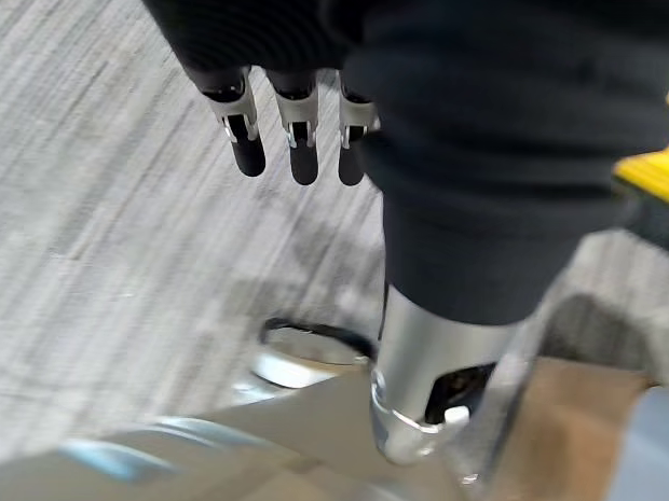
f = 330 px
depth of the point at (146, 101): 606 mm.
z offset the point at (180, 116) from the point at (554, 266): 537 mm.
range to the point at (474, 22): 46 mm.
the point at (4, 362) z-depth: 503 mm.
the point at (144, 252) observed depth: 549 mm.
depth of the point at (215, 60): 88 mm.
